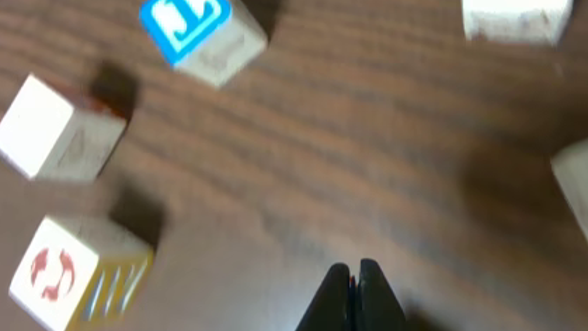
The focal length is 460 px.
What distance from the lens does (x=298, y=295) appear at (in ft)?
0.557

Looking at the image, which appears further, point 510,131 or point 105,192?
point 105,192

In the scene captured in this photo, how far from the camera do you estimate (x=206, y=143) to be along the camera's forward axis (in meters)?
0.192

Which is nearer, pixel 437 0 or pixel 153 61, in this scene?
pixel 437 0

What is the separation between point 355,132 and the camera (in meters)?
0.168

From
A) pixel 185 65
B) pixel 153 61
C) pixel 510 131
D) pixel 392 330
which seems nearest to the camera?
pixel 392 330

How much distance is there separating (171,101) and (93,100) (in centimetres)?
3.6

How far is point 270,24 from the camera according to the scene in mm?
188

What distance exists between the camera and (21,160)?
18.8 centimetres

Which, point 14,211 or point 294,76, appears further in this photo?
point 14,211

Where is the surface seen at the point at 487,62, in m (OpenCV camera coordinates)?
(0.068, -0.036, 0.152)

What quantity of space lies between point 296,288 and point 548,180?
0.312ft

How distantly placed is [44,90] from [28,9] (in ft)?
0.274

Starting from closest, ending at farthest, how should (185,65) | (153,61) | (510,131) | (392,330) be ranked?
1. (392,330)
2. (510,131)
3. (185,65)
4. (153,61)

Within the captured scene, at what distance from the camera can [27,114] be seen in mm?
189

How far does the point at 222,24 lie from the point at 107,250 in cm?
9.3

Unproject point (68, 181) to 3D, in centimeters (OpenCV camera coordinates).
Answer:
(-10.1, 0.7, 21.8)

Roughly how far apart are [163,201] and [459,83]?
0.418 feet

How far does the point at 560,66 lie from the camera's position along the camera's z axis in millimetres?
143

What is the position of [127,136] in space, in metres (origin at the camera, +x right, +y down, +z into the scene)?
(-0.072, -0.013, 0.209)

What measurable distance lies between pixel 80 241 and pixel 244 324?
6.6 centimetres

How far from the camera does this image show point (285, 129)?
0.588 ft

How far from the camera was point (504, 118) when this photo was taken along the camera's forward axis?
0.486 ft
